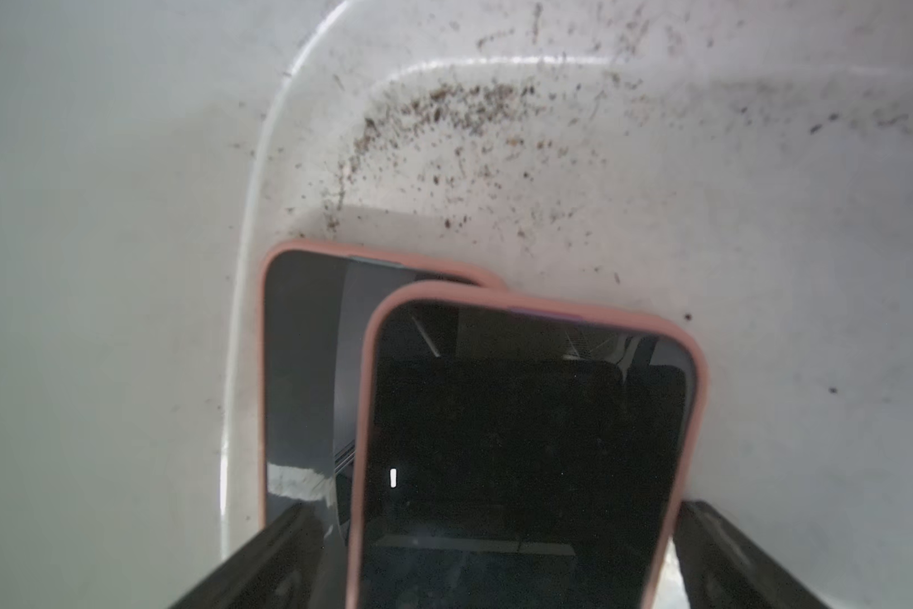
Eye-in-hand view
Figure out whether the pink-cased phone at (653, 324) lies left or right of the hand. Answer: Going by the photo, right.
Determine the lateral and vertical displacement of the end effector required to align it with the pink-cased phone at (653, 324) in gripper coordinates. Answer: Go 1.4 inches right and 1.7 inches up.
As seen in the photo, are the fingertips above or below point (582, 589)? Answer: In the photo, the fingertips are above point (582, 589).
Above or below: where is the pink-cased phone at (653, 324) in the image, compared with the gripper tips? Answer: In the image, the pink-cased phone at (653, 324) is above the gripper tips.
